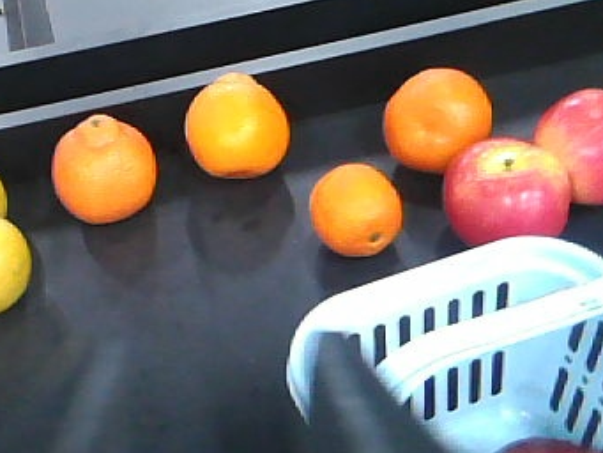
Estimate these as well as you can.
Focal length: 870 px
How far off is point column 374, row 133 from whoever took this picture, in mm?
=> The camera is 843 mm from point column 374, row 133.
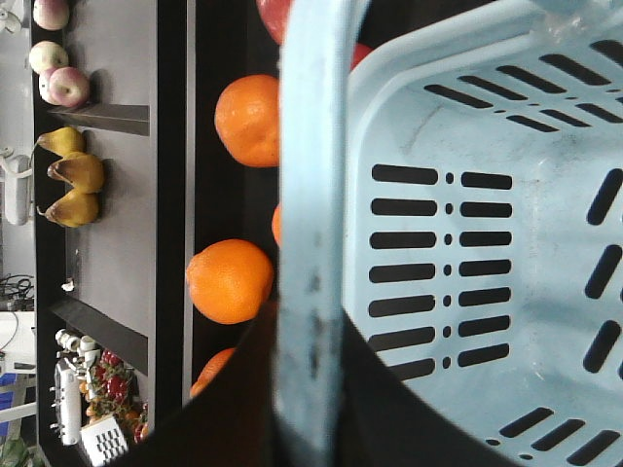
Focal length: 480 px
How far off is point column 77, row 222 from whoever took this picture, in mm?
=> The camera is 1002 mm from point column 77, row 222.
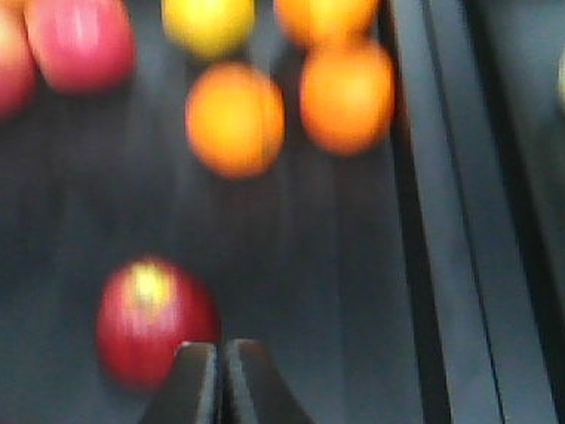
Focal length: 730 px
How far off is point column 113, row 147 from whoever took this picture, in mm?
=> The camera is 599 mm from point column 113, row 147.
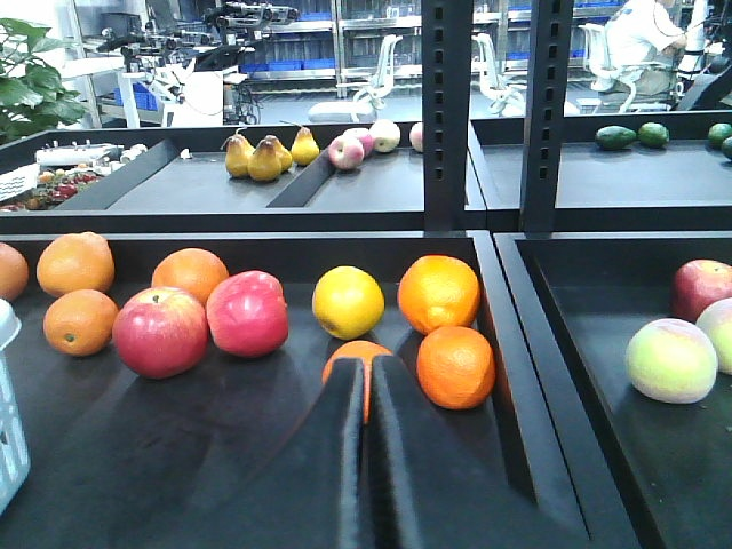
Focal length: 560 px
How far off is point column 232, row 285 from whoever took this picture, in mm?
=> The camera is 603 mm from point column 232, row 285.
